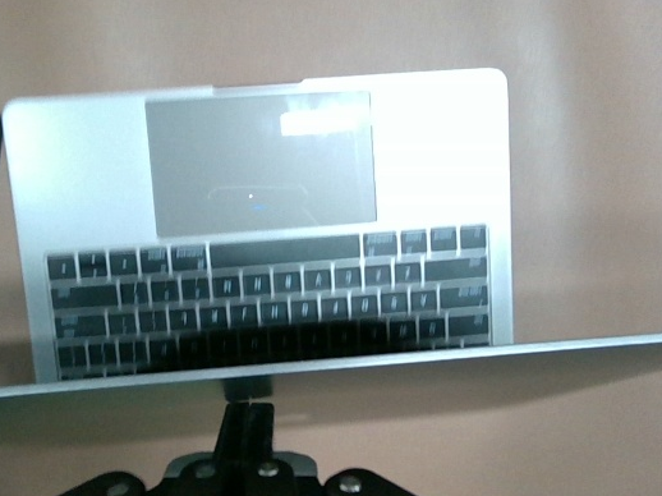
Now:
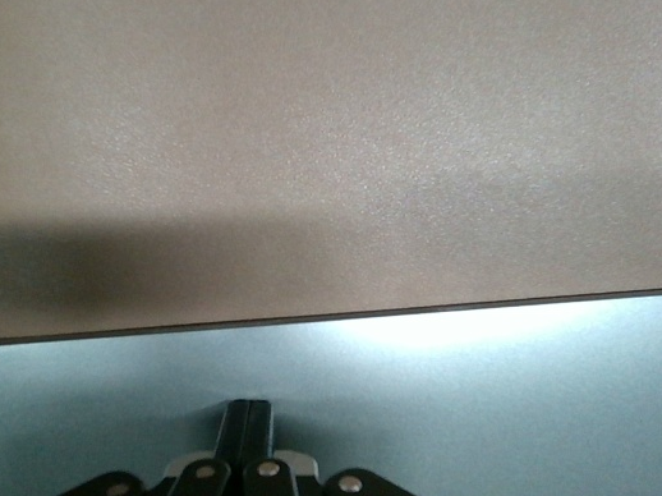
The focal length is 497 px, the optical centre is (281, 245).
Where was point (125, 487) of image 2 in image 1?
on the gripper
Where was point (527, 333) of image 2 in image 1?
[355, 97]
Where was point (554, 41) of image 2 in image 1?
out of view
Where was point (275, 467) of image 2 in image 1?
on the gripper
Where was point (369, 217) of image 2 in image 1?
[267, 33]
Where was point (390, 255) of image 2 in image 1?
[279, 54]
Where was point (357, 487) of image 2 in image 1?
on the gripper
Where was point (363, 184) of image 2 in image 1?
[263, 14]
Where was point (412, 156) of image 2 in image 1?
out of view
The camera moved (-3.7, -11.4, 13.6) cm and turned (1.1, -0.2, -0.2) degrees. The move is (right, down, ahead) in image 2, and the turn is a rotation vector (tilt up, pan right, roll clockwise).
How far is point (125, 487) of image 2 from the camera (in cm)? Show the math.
In image 1: it moves with the camera, so can't triangulate
Depth by eye ≈ 10.9 cm
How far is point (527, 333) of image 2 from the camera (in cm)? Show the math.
In image 1: (355, 97)
Lens distortion: small
With the camera's turn undone = (355, 97) rotated by (-1.1, 0.2, 0.2) degrees = (357, 108)
Parallax in y = 108 - 333 = -225 px
Pixels from centre = 108 - 245 = -137 px
Depth = (focal length * move down - pixels from centre * move ahead) / parallax = (497 * (-11.4) - (-137) * 13.6) / (-225) = (-5665.8 - (-1863.2)) / (-225) = -3802.6 / (-225) = 16.9 cm
